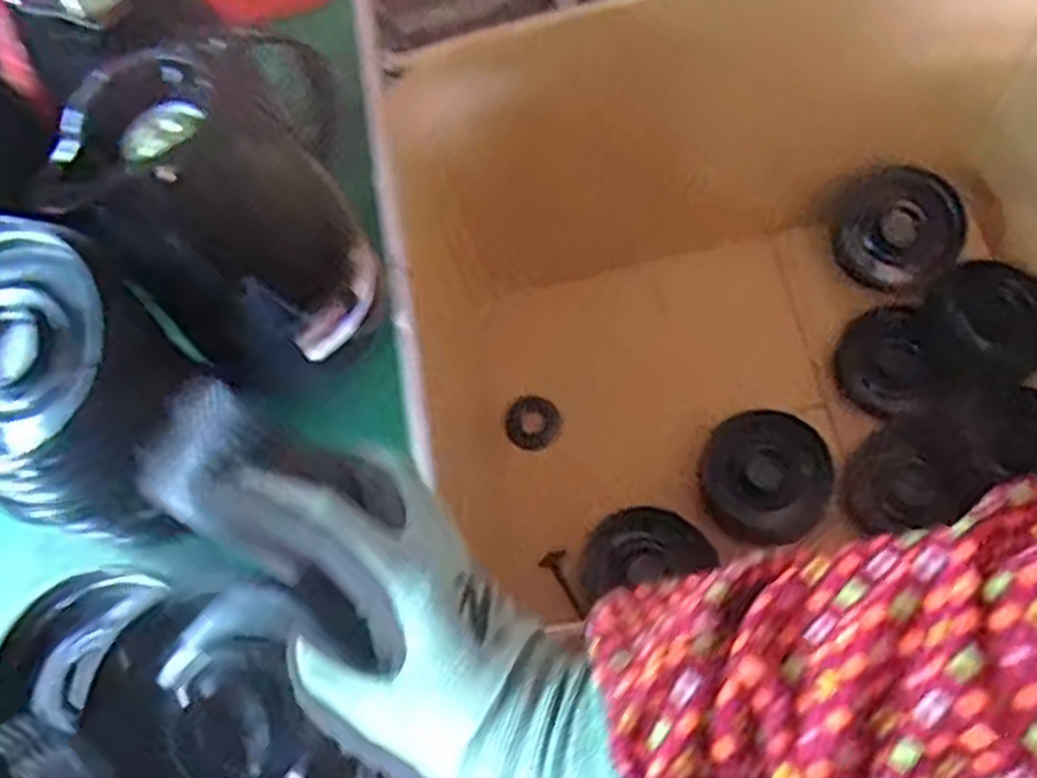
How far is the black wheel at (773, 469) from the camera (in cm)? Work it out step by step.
Edge pixels: (697, 477), (834, 477)
True span ≈ 13.3 cm
Apparent span = 834 - 697 = 137 px
Focal length ≈ 890 px
Depth = focal length * true span / apparent span = 890 * 13.3 / 137 = 86.4 cm
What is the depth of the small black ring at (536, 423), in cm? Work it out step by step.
Edge pixels: (503, 423), (562, 423)
True span ≈ 6.3 cm
Apparent span = 562 - 503 = 59 px
Depth = focal length * true span / apparent span = 890 * 6.3 / 59 = 95.0 cm
